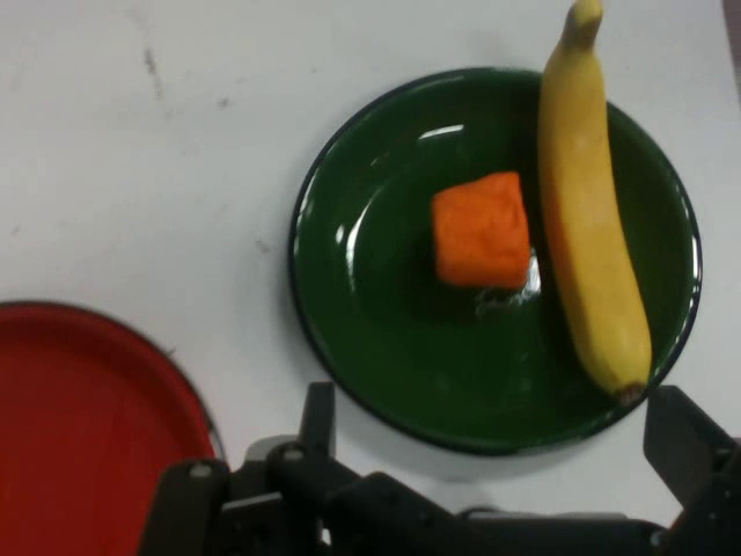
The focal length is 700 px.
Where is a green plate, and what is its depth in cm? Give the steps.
Position in the image: (372, 301)
Endpoints: (387, 94), (499, 453)
Size in pixels = √((499 - 387)² + (453 - 94)²) = 376 px
Real size ≈ 21.4 cm
Depth = focal length · real size / size in pixels = 700 · 21.4 / 376 = 39.8 cm
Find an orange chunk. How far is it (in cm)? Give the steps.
Position in the image: (482, 231)
Endpoints: (477, 180), (485, 288)
Size in pixels = √((485 - 477)² + (288 - 180)²) = 108 px
Real size ≈ 5.7 cm
Depth = focal length · real size / size in pixels = 700 · 5.7 / 108 = 36.9 cm
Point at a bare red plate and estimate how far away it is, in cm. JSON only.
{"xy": [80, 428], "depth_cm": 37.6}
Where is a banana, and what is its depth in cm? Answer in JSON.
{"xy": [589, 221], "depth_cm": 37.1}
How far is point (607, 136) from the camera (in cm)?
38.2
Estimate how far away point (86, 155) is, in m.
0.441
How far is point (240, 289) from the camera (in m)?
0.410
